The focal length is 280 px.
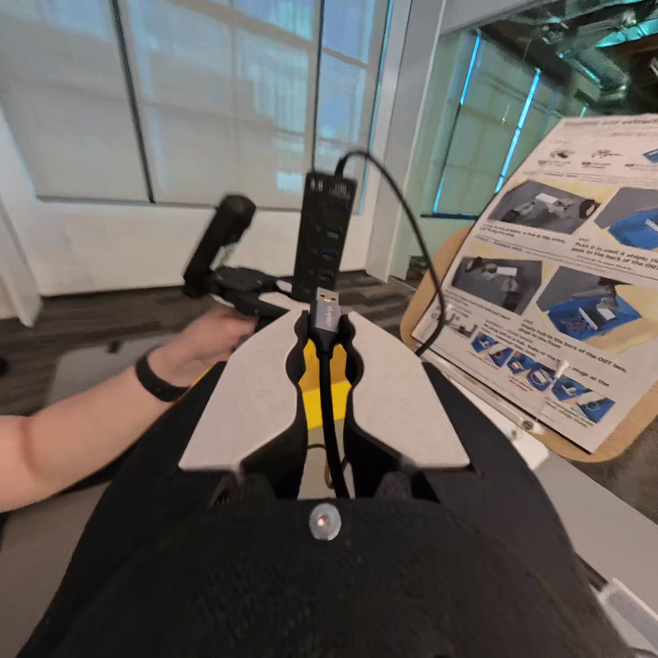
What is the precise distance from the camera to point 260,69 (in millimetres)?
2365

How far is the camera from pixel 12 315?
1992 mm

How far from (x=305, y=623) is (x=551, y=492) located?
1.856ft

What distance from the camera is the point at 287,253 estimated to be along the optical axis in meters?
3.16

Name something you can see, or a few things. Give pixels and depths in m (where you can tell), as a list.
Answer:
- usb cable (329,409)
- plug (326,306): 0.138 m

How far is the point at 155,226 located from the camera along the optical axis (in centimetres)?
239.5

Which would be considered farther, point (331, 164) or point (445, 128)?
point (445, 128)

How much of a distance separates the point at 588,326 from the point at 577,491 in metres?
0.29

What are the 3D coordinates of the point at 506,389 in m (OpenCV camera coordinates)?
(0.250, 0.085, 0.390)

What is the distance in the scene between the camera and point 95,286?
2.36m

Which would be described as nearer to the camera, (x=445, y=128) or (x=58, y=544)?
(x=58, y=544)

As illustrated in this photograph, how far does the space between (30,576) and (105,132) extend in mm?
2793

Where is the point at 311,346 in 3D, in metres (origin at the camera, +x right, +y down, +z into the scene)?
(-0.042, 0.041, 0.648)

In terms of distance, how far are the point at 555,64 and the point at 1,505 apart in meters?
6.63

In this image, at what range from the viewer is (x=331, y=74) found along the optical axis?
2660 mm

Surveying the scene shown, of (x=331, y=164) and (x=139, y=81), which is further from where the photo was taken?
(x=331, y=164)

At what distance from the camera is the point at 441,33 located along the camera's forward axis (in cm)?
260.0

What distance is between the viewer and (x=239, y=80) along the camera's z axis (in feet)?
7.63
